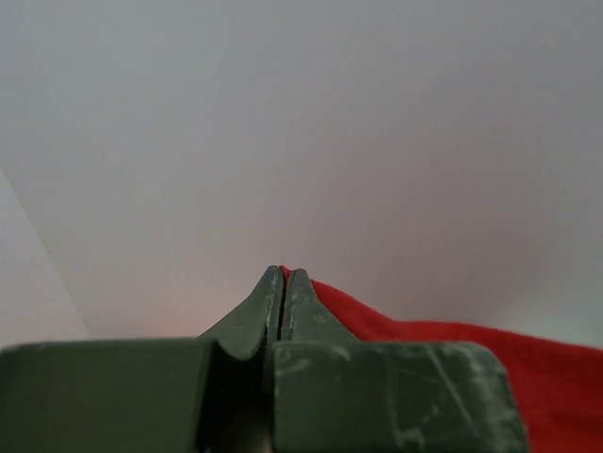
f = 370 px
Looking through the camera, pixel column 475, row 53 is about 39 centimetres away.
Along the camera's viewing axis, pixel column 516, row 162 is 47 centimetres out.
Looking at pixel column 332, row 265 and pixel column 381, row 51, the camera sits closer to pixel column 381, row 51.
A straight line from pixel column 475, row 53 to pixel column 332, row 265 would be 35 centimetres long.
